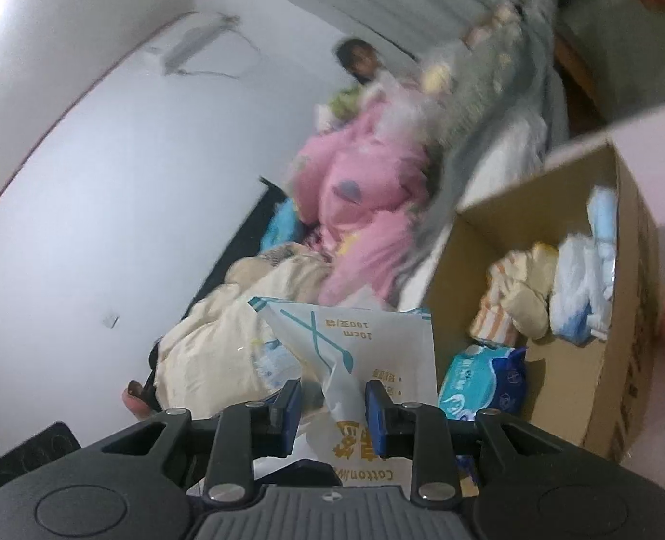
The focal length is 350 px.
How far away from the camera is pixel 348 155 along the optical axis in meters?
0.798

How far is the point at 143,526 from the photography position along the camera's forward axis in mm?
41

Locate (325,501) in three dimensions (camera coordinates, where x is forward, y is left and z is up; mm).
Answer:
(52, 1, -39)

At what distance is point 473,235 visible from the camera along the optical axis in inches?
15.52

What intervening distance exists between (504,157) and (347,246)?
14.56 inches

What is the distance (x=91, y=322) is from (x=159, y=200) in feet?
3.042

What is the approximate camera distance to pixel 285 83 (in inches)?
106.41

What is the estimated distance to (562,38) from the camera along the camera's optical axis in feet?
3.573

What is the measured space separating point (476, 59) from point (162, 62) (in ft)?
8.204

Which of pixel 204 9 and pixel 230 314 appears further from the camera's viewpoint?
pixel 204 9

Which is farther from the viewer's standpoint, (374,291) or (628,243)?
(374,291)

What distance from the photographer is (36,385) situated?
1687 millimetres

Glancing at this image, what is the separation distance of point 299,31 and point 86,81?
5.792 feet

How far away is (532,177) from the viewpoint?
28.9 cm

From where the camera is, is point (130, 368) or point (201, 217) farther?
point (201, 217)

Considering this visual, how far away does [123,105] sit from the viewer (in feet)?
7.205

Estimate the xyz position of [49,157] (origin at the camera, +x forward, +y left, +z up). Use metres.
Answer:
(1.932, 2.054, 0.885)

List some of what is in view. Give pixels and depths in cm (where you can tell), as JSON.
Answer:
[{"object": "teal wipes pack", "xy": [480, 378], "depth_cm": 29.2}, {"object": "white cotton swab bag", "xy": [359, 354], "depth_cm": 13.7}, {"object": "open cardboard box", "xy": [591, 388]}]
